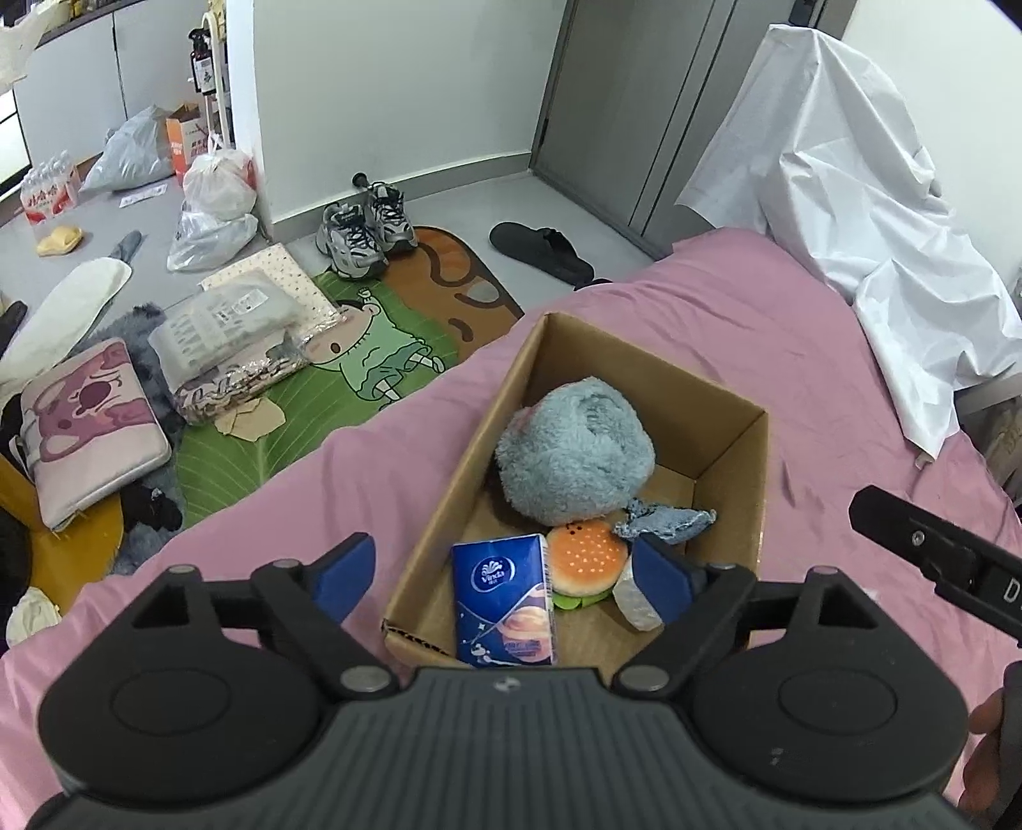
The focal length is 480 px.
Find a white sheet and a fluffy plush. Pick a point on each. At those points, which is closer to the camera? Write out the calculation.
White sheet: pixel (817, 159), depth ≈ 49.9 cm
Fluffy plush: pixel (573, 456), depth ≈ 24.4 cm
Comparison: 24.4 < 49.9
Answer: fluffy plush
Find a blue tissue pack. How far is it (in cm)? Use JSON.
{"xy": [502, 578], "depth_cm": 24.2}
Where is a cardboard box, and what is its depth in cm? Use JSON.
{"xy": [708, 433], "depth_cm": 29.1}
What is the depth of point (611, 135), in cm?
119.9
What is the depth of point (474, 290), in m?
1.08
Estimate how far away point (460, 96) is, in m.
1.10
